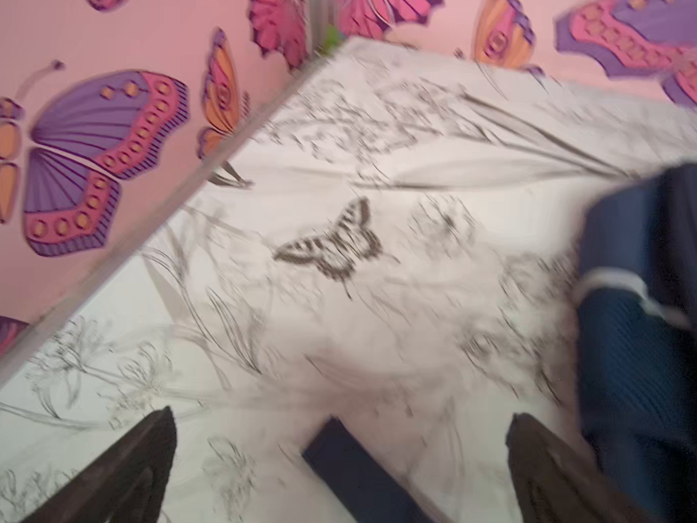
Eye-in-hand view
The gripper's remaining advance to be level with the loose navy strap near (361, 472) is 4.2 cm.
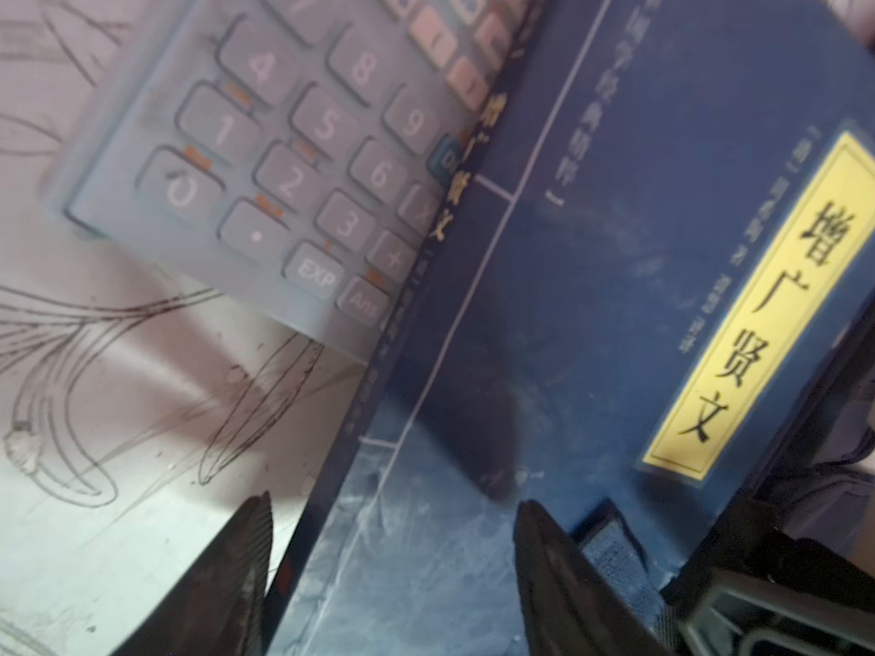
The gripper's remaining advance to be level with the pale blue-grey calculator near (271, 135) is 0.8 cm.
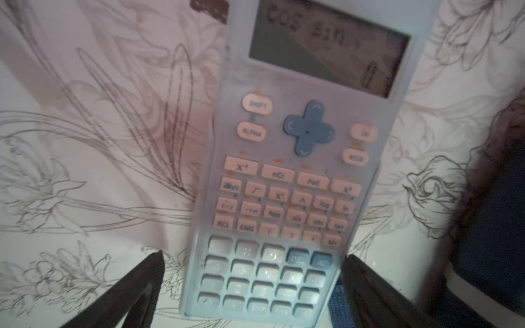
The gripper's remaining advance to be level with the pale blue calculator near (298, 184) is 0.5 cm.
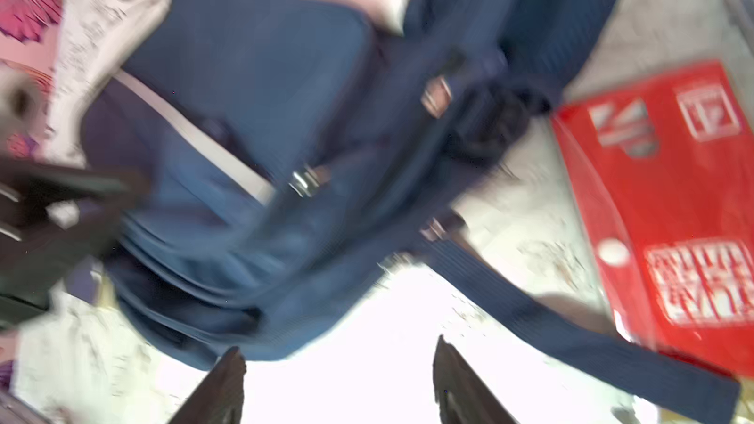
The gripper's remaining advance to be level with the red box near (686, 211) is 8.0 cm.
